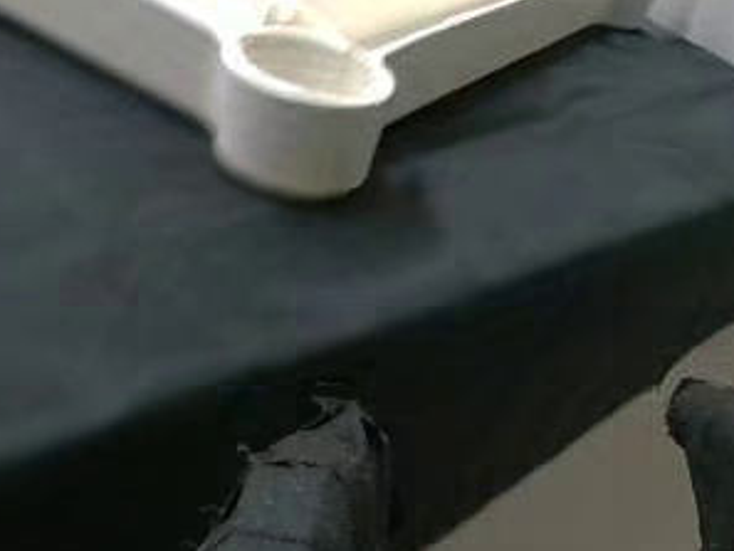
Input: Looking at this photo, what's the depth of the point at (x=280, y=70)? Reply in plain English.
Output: Looks like 12.0 in.
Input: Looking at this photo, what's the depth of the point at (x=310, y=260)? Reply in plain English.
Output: Looks like 10.7 in.
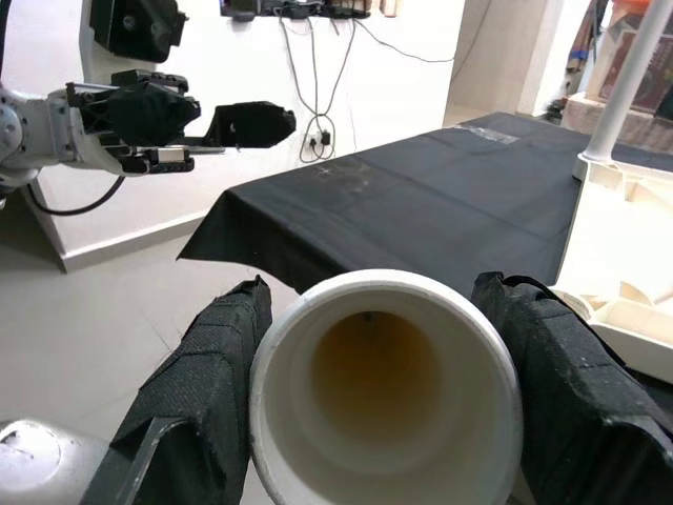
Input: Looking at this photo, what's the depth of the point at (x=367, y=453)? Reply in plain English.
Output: Looks like 3.6 in.
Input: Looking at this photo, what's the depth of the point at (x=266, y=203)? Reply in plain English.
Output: Looks like 23.0 in.
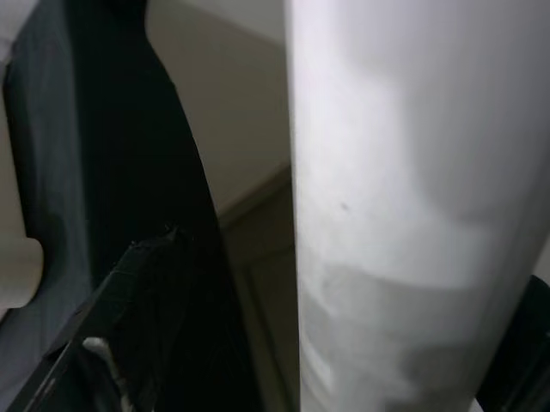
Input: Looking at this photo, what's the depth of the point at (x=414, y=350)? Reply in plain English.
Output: Looks like 2.4 in.
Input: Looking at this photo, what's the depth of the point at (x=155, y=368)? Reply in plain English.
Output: Looks like 2.8 in.
